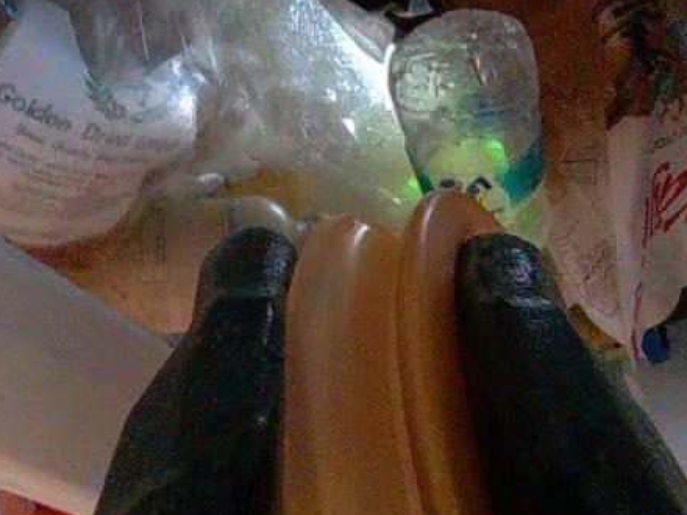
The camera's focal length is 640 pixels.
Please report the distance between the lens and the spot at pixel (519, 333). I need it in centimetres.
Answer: About 7.1 centimetres.
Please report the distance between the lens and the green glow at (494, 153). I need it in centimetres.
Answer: About 23.9 centimetres.
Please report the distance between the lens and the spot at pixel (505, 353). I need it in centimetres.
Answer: About 6.9 centimetres.
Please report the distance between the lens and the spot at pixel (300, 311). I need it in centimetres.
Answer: About 8.5 centimetres.
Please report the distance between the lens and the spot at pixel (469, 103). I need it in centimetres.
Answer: About 23.1 centimetres.
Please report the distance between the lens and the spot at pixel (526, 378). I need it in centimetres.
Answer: About 6.5 centimetres.
